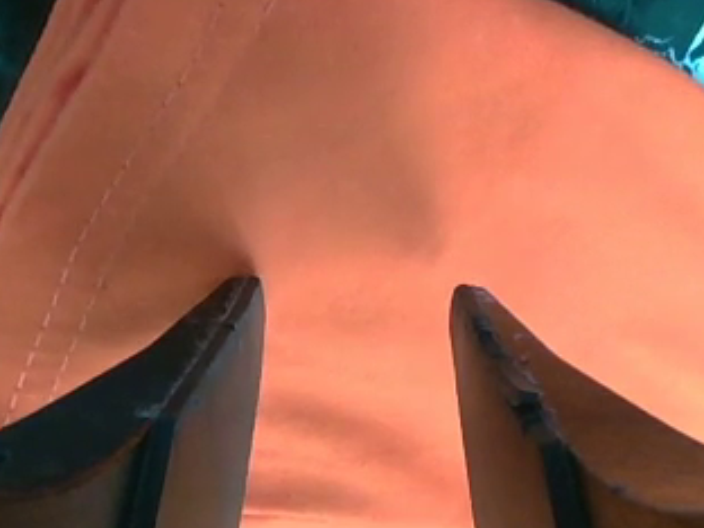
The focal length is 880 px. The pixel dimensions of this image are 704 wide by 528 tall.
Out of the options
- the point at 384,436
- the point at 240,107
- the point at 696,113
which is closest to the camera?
the point at 240,107

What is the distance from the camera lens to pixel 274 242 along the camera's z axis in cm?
14.4

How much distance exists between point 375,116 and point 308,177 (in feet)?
0.047

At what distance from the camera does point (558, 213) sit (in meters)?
0.164

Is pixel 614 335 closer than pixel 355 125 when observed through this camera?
No

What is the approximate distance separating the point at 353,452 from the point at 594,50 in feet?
0.304

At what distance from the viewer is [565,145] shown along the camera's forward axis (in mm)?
152

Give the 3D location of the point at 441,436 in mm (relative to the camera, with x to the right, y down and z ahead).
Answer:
(19, 36, 191)

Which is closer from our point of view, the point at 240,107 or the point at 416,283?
the point at 240,107

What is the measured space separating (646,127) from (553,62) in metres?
0.028

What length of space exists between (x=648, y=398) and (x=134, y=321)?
4.93 inches

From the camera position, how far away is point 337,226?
14.6 cm

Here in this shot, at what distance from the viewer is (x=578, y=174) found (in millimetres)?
158

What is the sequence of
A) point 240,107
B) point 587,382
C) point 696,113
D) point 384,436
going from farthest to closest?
point 384,436
point 696,113
point 240,107
point 587,382

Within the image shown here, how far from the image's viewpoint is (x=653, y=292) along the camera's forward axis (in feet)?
0.614

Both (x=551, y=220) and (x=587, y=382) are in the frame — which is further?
(x=551, y=220)

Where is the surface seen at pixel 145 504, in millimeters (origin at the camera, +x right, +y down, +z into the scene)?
(-17, 19, 74)

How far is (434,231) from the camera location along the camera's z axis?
15.5 centimetres

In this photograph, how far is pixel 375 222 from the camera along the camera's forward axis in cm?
14.8

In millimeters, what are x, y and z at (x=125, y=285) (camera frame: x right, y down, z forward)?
(-34, 3, 135)

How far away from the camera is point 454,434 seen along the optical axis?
0.631 ft

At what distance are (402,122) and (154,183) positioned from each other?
39 mm
